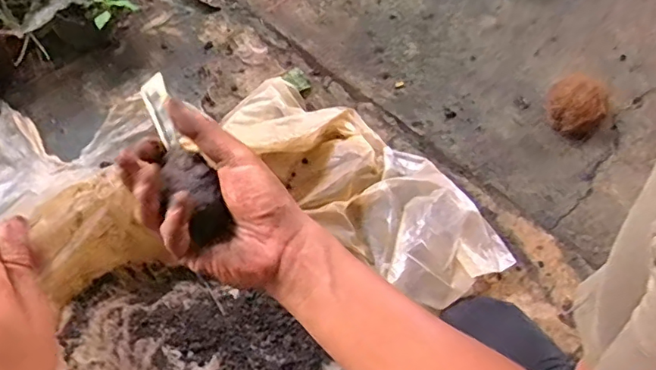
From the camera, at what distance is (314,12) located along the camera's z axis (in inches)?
38.50

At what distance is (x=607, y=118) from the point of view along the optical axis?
0.818 m

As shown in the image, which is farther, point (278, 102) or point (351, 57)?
point (351, 57)

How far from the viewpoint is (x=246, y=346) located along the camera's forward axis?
700 millimetres

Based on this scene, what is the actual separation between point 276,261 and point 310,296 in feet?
0.113

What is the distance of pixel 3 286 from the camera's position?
0.932 ft

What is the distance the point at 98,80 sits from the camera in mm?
915

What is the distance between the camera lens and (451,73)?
3.003ft

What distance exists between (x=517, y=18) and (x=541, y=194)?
0.417 m

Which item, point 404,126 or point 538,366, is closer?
point 538,366

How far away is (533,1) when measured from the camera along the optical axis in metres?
1.027

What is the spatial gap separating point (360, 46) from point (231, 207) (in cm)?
65.5

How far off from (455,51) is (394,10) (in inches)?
5.70

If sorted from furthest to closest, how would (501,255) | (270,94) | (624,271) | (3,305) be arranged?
(270,94) > (501,255) > (624,271) > (3,305)

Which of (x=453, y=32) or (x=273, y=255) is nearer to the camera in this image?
(x=273, y=255)

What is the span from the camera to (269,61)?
3.065 feet

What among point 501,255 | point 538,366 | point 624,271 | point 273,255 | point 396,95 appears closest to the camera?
point 273,255

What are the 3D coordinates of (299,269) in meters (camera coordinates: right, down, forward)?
(-0.020, 0.058, 0.365)

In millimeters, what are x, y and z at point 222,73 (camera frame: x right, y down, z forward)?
(-183, -192, 919)

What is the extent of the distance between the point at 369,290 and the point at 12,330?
22.0cm

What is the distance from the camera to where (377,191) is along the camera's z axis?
76.8cm

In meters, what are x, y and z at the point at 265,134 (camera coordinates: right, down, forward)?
(-0.086, -0.069, 0.727)

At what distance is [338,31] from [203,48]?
0.245 metres
